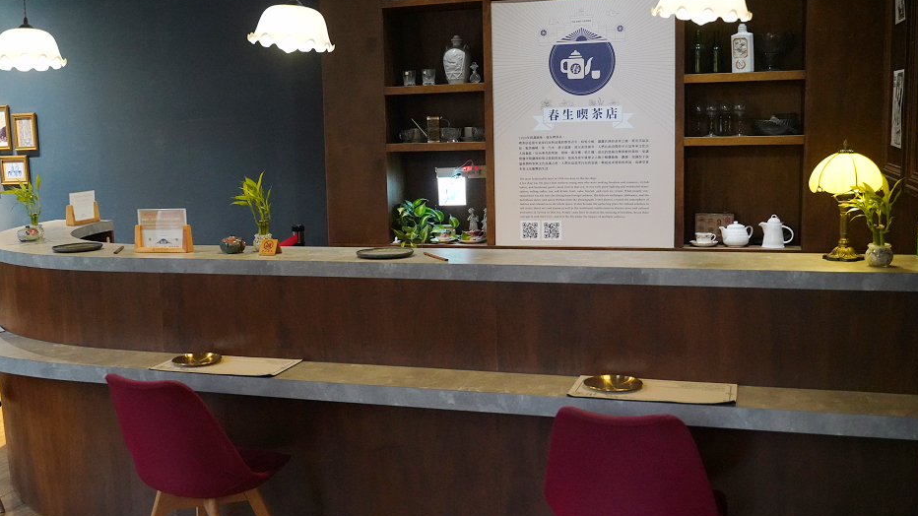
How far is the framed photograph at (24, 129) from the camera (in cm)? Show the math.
Edges: (23, 113), (26, 150)
Actual size ≈ 24.6 cm
Size in the image = √((26 - 23)² + (150 - 113)²) = 37 px
Focal length ≈ 950 px
Distance from the camera = focal length × actual size / size in the image = 950 × 24.6 / 37 = 631.6 cm
